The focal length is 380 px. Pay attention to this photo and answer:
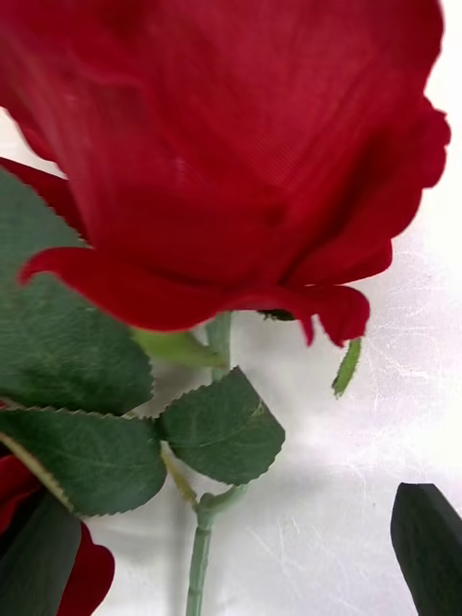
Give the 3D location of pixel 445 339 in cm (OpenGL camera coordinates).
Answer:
(6.8, -0.9, -11.6)

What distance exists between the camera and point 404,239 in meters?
0.106

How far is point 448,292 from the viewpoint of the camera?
0.111m

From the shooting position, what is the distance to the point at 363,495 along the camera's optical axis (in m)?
0.134

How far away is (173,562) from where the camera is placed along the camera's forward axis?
14.5 cm

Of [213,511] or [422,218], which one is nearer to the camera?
[422,218]

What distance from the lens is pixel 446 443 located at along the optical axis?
0.418ft

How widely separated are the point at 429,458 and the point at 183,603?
11.3cm

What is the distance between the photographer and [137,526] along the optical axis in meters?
0.140

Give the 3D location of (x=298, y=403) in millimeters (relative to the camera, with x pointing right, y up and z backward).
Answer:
(24, -31, -123)

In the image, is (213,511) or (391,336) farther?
(213,511)

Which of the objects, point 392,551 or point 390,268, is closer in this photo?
point 390,268

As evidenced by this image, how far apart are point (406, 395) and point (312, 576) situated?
0.084m

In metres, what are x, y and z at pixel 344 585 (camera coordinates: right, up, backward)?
(0.047, -0.110, -0.148)

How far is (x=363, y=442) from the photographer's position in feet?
0.418

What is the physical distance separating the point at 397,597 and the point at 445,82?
0.182 metres

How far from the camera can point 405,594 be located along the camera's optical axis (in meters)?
0.149

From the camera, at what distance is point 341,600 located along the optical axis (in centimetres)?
15.1

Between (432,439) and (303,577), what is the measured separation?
0.075m

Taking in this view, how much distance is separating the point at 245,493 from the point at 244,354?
51mm

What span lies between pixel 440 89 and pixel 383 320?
63 mm
